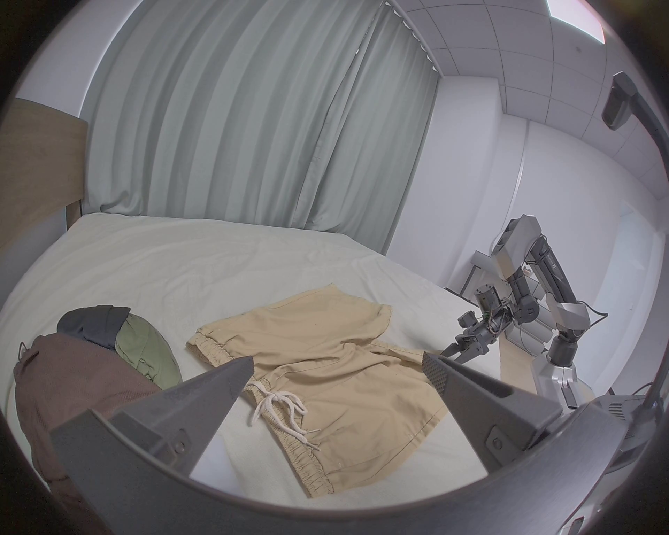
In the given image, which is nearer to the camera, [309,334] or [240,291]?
[309,334]

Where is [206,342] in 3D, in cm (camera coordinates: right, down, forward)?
(-19.4, 11.2, 22.8)

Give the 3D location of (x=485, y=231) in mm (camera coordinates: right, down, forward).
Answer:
(1879, -465, 1829)

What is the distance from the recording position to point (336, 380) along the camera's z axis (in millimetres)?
277

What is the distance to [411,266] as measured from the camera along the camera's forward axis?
2.250 m

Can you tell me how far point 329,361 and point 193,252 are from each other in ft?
1.875

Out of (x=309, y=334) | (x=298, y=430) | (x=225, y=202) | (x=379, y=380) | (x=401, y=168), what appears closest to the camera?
(x=298, y=430)

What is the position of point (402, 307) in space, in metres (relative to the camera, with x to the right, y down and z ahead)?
(0.248, 0.142, 0.630)

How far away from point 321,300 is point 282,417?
1.089ft

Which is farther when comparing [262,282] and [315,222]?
[315,222]

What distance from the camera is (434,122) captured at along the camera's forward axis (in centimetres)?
172.3

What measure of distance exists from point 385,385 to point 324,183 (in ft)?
4.659

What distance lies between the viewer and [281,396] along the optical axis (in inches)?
8.05

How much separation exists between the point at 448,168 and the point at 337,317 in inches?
93.06

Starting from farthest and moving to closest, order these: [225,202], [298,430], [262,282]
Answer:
[225,202] → [262,282] → [298,430]

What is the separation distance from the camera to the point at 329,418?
0.687 feet

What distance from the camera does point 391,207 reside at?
2039mm

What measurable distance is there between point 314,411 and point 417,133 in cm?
253.3

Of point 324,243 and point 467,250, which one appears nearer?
point 324,243

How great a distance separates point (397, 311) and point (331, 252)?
0.572 metres

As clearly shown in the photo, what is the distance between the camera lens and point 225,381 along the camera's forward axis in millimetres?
67

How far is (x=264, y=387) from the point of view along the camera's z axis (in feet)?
0.687

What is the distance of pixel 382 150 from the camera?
152.5 cm
